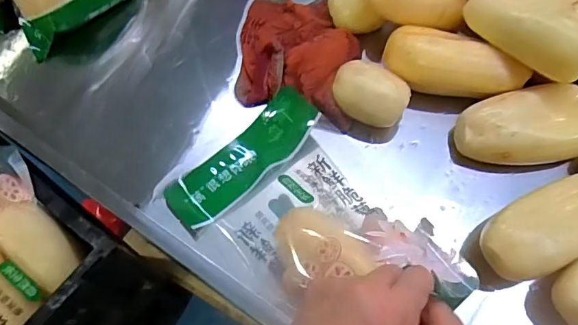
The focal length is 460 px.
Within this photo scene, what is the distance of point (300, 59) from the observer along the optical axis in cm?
54.4

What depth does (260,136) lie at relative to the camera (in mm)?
539

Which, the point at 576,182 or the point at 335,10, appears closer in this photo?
the point at 576,182

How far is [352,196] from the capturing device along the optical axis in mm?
476

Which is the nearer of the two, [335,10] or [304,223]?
[304,223]

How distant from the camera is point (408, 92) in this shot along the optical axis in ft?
1.664

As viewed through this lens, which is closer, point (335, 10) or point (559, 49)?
point (559, 49)

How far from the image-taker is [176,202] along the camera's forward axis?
50.5cm

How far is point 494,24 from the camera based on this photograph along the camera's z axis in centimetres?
49.3

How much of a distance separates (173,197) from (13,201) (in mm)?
152

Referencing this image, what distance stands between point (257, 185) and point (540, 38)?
333 mm

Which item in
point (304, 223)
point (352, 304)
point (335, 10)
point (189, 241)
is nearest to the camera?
point (352, 304)

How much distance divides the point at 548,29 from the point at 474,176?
171 mm

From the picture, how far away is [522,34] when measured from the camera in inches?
18.88

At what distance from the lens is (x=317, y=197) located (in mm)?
471

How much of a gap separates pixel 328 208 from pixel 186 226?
0.156 meters

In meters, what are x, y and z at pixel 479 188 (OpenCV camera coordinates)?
(0.220, 0.030, 0.530)

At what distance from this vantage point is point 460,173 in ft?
1.742

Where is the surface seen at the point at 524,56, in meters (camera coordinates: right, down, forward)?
(0.251, -0.113, 0.490)

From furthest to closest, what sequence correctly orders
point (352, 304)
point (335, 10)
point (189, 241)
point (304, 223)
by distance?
point (335, 10) → point (189, 241) → point (304, 223) → point (352, 304)

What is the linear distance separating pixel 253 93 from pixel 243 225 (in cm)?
16.3

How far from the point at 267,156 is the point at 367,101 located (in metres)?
0.128

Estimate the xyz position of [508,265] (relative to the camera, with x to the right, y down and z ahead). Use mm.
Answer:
(211, 98, 438)
